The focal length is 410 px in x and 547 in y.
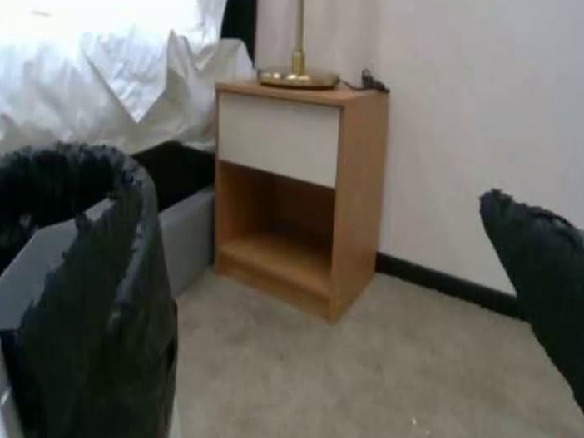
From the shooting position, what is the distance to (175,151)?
1.103m

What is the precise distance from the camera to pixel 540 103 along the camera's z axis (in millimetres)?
1027

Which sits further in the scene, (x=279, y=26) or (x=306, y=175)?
(x=279, y=26)

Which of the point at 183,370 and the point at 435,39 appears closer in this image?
the point at 183,370

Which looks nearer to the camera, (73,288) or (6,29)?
(73,288)

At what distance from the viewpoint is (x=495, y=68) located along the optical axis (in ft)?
3.494

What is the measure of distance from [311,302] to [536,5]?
79.0cm

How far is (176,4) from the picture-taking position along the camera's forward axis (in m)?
1.176

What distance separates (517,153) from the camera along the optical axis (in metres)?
1.071

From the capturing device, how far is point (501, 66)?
1058 millimetres

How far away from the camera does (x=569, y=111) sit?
100.0cm

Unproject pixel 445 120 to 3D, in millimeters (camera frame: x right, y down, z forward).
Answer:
(431, -210, 1150)

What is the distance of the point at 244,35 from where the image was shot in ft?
4.553

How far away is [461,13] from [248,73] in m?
0.670

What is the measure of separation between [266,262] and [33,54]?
686 mm

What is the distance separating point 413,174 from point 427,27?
314mm

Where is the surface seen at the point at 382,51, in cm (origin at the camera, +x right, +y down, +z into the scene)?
(26.9, -37.8, 121.1)
